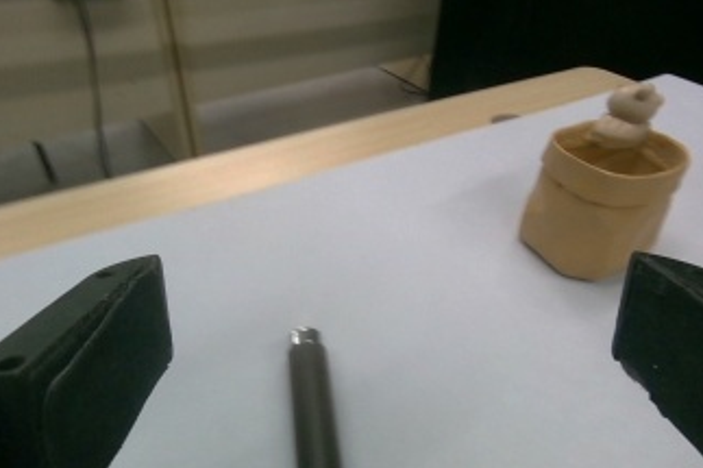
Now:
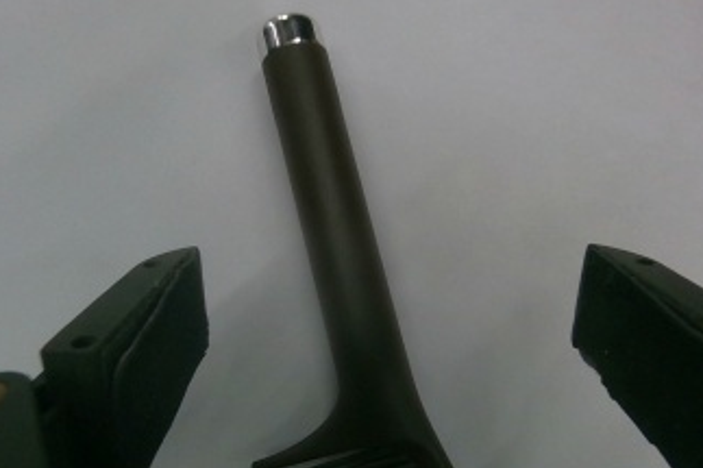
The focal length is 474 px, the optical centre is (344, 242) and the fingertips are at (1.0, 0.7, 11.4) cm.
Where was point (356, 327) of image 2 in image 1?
out of view
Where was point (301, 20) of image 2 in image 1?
[313, 331]
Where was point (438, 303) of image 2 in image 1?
out of view
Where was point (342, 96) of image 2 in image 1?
[335, 377]
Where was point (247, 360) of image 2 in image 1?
out of view
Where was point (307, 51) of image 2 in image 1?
[313, 347]
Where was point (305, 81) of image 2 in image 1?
[310, 364]
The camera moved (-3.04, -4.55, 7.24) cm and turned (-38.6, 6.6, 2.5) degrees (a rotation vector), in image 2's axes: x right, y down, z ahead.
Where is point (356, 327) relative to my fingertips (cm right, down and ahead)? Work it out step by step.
Same point in image 1: out of view, so can't triangulate
Estimated depth ≈ 11.9 cm
Right of the camera = (x - centre x) * depth / focal length = (356 - 344) * 11.9 / 474 = 0.3 cm
Down from the camera = (y - centre y) * depth / focal length = (327 - 242) * 11.9 / 474 = 2.1 cm
From the fingertips = (right, down, depth) - fingertips = (0.3, 2.1, 11.9) - (1.0, 0.7, 11.4) = (-0.7, 1.4, 0.5) cm
Between the fingers? maybe
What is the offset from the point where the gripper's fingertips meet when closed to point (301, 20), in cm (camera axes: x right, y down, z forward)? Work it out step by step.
Same point in image 1: (313, 331)
Lens distortion: small
With the camera's turn undone = (313, 331) rotated by (38.6, -6.6, -2.5) degrees = (245, -8)
Parallax in x = 245 - 301 = -56 px
Pixels from centre = 245 - 344 = -99 px
Depth = (focal length * move right - pixels from centre * move ahead) / parallax = (474 * (-3.04) - (-99) * 7.24) / (-56) = (-1440.96 - (-716.76)) / (-56) = -724.2 / (-56) = 12.9 cm
Right of the camera = (x - centre x) * depth / focal length = (301 - 344) * 12.9 / 474 = -1.2 cm
Down from the camera = (y - centre y) * depth / focal length = (20 - 242) * 12.9 / 474 = -6.0 cm
From the fingertips = (right, down, depth) - fingertips = (-1.2, -6.0, 12.9) - (1.0, 0.7, 11.4) = (-2.2, -6.7, 1.5) cm
Between the fingers? no
